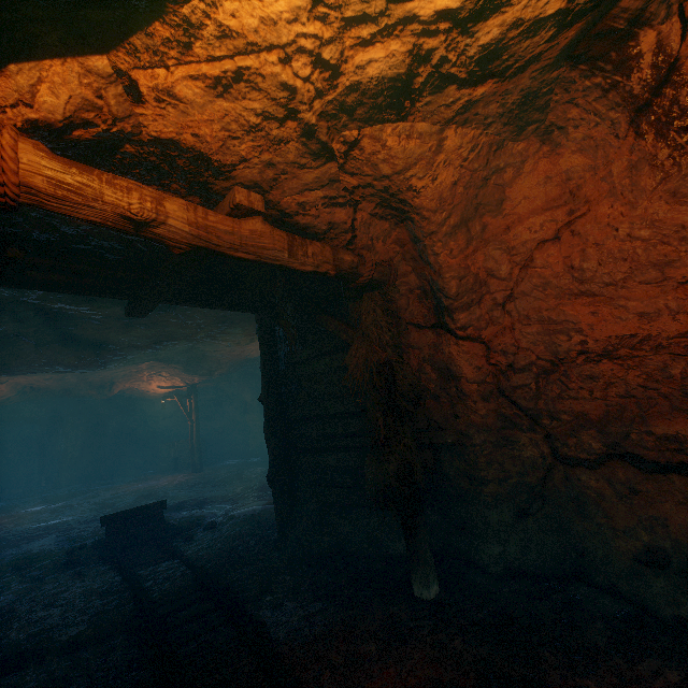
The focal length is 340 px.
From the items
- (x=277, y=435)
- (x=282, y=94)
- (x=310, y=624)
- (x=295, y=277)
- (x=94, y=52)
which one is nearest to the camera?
(x=94, y=52)

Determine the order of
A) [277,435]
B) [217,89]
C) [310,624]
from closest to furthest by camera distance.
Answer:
[217,89], [310,624], [277,435]

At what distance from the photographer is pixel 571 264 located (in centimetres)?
337

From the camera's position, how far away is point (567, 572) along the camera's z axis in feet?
12.5

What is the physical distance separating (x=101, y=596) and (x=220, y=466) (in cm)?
1541

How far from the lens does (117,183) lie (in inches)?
89.0

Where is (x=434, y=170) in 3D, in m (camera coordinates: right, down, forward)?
(0.89, -1.70, 3.37)

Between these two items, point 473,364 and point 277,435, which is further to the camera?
point 277,435

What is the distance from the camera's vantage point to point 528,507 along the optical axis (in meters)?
4.07

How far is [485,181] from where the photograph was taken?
141 inches

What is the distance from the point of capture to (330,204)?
12.6ft

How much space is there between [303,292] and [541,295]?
3639mm

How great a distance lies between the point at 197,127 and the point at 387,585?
17.1 ft

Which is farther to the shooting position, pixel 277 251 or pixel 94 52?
pixel 277 251

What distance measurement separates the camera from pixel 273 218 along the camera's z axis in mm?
3992

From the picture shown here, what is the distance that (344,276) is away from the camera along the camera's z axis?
157 inches

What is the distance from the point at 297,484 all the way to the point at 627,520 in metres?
4.48

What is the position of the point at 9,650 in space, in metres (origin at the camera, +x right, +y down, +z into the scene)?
(-3.77, 3.45, 3.87)

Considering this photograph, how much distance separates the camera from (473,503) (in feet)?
14.2

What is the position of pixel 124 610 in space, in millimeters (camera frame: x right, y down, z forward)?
(-2883, 3490, 4512)

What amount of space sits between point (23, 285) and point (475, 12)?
16.4 feet

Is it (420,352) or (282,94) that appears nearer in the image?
(282,94)

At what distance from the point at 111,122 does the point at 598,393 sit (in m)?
4.65
